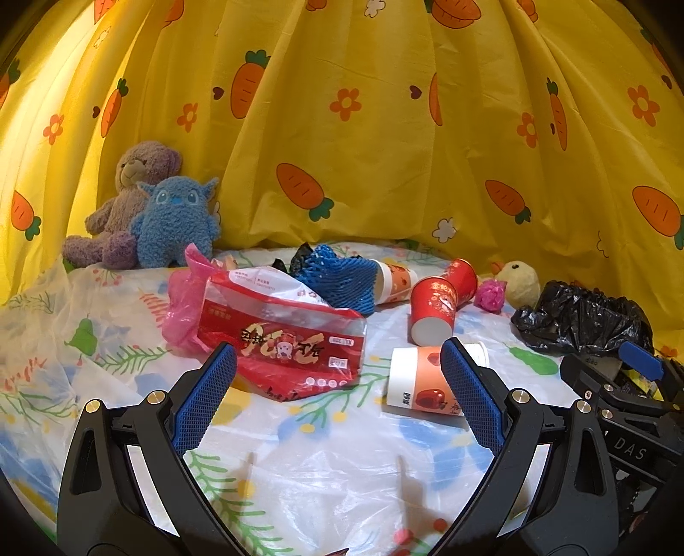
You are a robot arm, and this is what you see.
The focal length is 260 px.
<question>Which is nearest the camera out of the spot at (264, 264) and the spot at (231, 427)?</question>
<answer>spot at (231, 427)</answer>
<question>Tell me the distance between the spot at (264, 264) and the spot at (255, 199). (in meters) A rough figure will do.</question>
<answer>0.14</answer>
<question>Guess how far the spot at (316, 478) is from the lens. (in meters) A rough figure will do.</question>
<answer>0.14</answer>
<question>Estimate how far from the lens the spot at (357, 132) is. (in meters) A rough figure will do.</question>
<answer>0.51</answer>
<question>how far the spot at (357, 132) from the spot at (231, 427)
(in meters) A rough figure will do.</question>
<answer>0.56</answer>
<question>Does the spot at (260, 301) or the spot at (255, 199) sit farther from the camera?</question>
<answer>spot at (255, 199)</answer>
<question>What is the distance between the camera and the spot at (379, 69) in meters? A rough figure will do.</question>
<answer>0.42</answer>
